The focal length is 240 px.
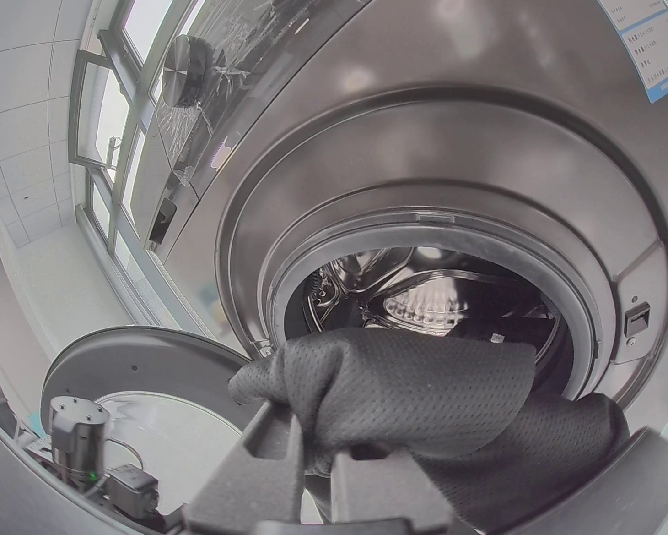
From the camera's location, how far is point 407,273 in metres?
0.478

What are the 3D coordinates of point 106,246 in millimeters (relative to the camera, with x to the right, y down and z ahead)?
(-3315, -230, 2561)

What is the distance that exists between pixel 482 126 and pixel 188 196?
9.57 inches

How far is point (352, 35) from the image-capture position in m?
0.086

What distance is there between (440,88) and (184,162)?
0.204 metres

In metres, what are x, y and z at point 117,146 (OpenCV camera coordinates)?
(-1.868, -1.009, 1.388)

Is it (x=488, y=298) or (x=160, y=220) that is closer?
(x=160, y=220)

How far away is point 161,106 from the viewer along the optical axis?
0.164 m

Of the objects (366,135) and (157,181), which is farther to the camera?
(157,181)

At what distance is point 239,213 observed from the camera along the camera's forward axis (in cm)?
19.3

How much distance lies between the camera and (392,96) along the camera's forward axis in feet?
0.331

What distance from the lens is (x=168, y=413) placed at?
23.8 centimetres

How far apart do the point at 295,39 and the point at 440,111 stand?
89 millimetres

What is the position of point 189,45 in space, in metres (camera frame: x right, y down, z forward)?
(-0.099, -0.155, 0.105)

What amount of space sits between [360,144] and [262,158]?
0.069 m

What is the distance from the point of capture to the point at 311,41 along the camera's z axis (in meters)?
0.094

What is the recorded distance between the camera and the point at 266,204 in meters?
0.180

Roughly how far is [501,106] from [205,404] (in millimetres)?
396

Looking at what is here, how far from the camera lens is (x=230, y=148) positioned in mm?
152

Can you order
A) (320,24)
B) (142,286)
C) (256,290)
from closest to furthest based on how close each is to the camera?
(320,24) < (256,290) < (142,286)

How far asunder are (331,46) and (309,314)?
294 mm

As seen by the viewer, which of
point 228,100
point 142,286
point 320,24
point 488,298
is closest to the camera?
point 320,24

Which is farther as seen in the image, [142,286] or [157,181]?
[142,286]
